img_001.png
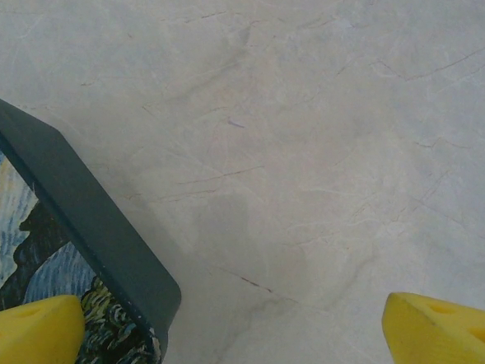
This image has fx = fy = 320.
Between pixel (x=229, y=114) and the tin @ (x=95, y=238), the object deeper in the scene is pixel (x=229, y=114).
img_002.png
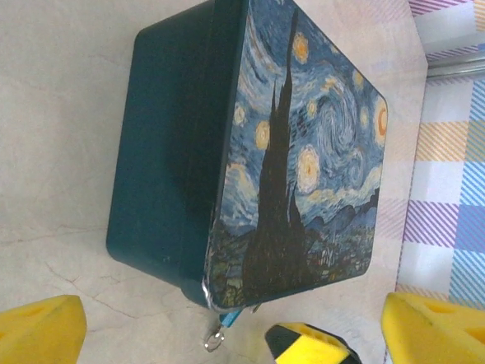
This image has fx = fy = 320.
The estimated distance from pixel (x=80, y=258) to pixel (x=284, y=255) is 0.09 m.
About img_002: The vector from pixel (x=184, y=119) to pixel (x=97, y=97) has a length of 0.05 m.
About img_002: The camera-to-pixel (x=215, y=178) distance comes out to 0.11 m.
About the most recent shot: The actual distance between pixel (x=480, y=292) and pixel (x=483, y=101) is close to 0.37 m.
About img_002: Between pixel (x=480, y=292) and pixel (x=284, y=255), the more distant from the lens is pixel (x=480, y=292).
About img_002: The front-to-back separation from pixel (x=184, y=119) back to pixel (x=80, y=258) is 0.02 m.
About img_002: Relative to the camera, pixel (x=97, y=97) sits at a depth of 0.15 m.
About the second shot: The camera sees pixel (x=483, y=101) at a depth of 0.67 m.
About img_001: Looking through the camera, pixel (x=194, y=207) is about 0.17 m away.
